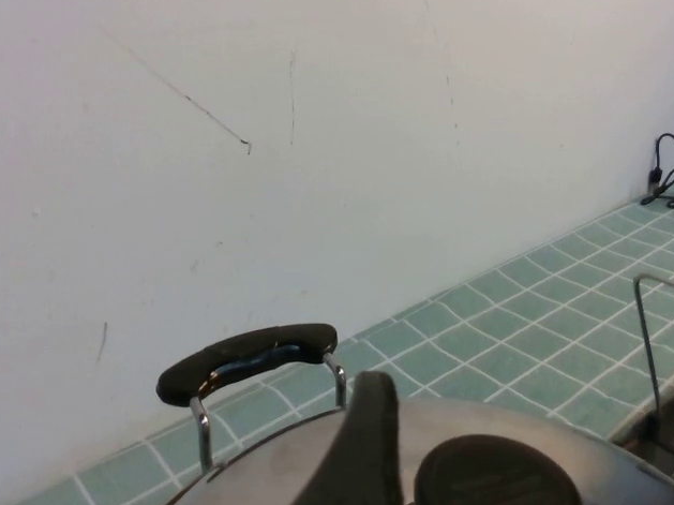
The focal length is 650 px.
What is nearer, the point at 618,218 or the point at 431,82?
the point at 431,82

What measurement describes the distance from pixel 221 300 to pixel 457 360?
0.725 feet

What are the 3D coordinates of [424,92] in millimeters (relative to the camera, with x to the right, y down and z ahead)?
(69, -125, 508)

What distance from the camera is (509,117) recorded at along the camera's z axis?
58.6 cm

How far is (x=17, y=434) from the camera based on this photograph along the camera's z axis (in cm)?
40.0

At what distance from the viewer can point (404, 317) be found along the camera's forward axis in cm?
61.3

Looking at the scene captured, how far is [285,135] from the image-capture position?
443mm

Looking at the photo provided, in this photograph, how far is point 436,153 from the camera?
540 millimetres

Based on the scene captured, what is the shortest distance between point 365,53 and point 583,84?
28.4cm

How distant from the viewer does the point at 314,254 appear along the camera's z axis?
0.49 metres

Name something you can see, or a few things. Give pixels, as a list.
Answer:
- knob (497, 479)

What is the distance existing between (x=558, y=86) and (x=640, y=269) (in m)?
0.23

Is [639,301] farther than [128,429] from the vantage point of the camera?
Yes

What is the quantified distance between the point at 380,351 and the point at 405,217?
12.0cm

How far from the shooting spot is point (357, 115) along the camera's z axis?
47.4 centimetres

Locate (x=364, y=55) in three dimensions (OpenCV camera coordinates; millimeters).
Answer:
(20, -139, 460)

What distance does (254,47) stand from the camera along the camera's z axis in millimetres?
407

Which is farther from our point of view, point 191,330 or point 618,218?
point 618,218
